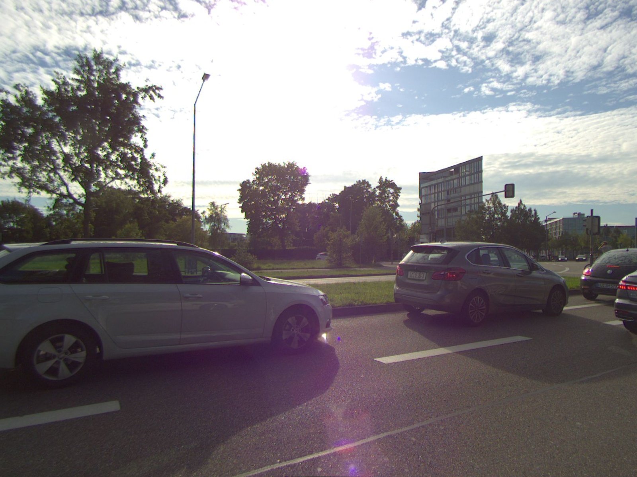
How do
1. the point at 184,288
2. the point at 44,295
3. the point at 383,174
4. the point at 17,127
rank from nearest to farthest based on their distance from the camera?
the point at 44,295 → the point at 184,288 → the point at 17,127 → the point at 383,174

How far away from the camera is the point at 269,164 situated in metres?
80.0

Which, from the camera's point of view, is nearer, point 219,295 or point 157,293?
point 157,293

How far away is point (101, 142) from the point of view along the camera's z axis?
20532mm

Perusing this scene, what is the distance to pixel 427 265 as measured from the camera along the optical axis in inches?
293

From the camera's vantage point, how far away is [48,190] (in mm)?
21118

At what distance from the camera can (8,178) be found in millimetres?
19059

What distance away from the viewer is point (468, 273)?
291 inches

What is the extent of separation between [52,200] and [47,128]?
15.6ft

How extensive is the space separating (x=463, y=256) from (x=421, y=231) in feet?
81.7

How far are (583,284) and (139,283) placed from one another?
38.3 feet

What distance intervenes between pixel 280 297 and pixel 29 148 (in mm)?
18629

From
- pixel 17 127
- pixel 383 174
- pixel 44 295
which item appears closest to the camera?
pixel 44 295

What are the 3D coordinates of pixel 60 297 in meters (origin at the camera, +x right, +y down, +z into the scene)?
(-2.59, 0.57, 3.96)

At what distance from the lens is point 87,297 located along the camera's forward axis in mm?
4099

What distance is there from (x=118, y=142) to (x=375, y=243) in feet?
90.5

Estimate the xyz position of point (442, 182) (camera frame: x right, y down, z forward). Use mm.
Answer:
(13934, -6008, 43901)

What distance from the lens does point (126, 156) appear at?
20.0m

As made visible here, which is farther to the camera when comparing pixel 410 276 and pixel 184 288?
pixel 410 276

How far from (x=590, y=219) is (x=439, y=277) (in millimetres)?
18347

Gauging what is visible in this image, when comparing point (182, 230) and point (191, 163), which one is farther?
point (182, 230)

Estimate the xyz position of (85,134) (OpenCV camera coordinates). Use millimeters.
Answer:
(-11860, -5094, 20131)

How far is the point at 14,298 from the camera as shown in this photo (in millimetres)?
3794
